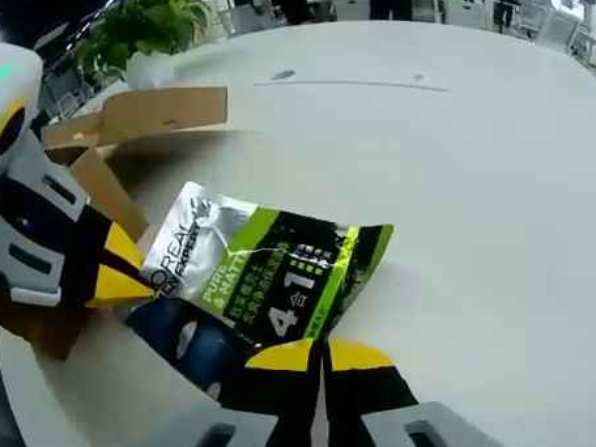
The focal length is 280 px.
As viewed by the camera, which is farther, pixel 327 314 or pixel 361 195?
pixel 361 195

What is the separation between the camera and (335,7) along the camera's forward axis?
7.449ft

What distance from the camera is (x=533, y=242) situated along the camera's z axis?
12.7 centimetres

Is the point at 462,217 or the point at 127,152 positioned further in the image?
the point at 127,152

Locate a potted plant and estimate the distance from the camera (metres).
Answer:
(144, 25), 0.450 metres

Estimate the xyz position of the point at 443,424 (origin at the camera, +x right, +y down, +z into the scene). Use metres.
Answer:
(0.034, 0.049, 0.047)

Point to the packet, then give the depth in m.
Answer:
(255, 272), 0.151 m

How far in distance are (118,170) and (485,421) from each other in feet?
1.479

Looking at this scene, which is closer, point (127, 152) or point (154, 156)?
point (154, 156)

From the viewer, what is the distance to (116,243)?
14.4cm

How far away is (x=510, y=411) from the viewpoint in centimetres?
7.6

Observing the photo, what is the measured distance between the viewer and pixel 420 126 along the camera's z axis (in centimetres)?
23.2

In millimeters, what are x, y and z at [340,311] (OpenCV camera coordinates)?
(21, 44, 132)

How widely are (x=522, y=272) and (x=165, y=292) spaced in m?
0.222

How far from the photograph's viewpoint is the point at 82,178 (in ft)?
0.513

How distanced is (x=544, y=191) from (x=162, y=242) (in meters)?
0.287

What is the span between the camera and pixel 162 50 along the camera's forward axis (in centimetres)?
52.6

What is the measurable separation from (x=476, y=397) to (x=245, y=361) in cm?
11.5

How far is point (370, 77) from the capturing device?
33.0 centimetres
